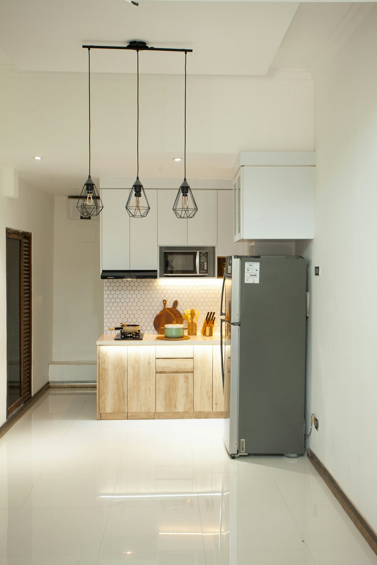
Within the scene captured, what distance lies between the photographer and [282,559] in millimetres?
2578

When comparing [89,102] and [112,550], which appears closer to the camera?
[112,550]

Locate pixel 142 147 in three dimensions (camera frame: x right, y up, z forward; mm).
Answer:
(-397, 1163, 4039)

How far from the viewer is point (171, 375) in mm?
5055

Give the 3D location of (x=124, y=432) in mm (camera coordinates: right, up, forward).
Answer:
(-638, -1495, 4660)

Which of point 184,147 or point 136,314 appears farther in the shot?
point 136,314

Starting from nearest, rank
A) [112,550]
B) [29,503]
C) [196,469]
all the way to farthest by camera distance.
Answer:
1. [112,550]
2. [29,503]
3. [196,469]

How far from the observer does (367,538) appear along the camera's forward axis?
276 centimetres

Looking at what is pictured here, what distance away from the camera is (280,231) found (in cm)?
399

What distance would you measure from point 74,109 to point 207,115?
114 cm

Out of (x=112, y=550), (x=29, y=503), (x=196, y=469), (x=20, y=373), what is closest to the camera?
(x=112, y=550)

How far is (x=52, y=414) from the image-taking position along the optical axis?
519 cm

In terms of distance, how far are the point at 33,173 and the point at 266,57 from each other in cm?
269

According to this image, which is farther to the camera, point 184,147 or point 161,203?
point 161,203

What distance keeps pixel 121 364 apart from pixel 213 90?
9.44 ft

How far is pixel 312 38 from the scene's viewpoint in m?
3.40

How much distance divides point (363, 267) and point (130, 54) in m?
2.14

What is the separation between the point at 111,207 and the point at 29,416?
2463mm

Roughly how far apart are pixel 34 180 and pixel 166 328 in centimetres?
220

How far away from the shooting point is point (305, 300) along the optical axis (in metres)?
4.00

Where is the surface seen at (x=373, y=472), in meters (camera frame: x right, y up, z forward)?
(1.08, -1.11, 2.72)

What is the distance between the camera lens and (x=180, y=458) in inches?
158

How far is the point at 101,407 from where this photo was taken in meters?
5.01
